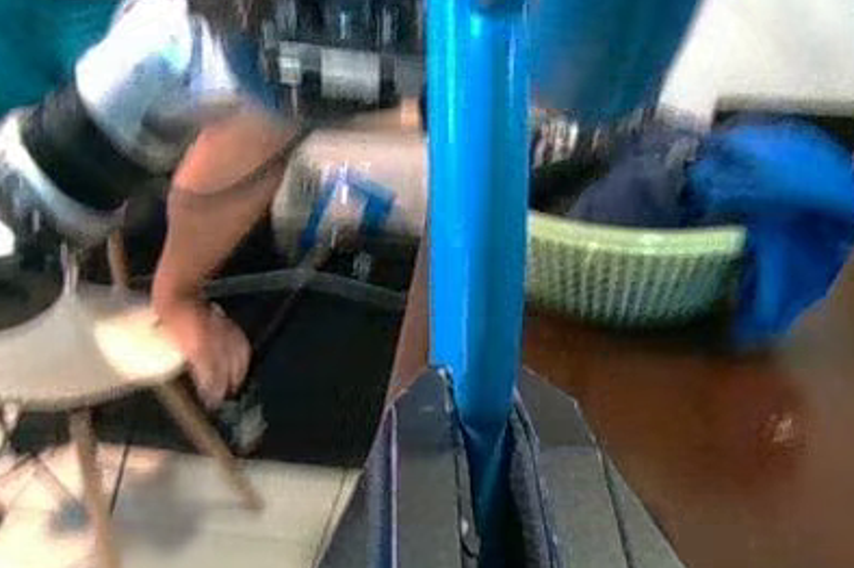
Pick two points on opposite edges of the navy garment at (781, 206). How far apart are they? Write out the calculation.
Real span ≈ 13.2 cm
Edge pixels: (754, 123), (813, 302)
Span in pixels = sqrt((813 - 754)^2 + (302 - 123)^2) = 188 px
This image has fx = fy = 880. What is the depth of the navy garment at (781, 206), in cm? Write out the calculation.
Depth = focal length * real span / span in pixels = 880 * 13.2 / 188 = 61.8 cm
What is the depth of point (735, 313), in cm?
60.3
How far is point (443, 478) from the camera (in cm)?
8.1
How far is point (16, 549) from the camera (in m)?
1.39
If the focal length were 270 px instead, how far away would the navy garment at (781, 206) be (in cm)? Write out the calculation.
Depth = focal length * real span / span in pixels = 270 * 13.2 / 188 = 19.0 cm
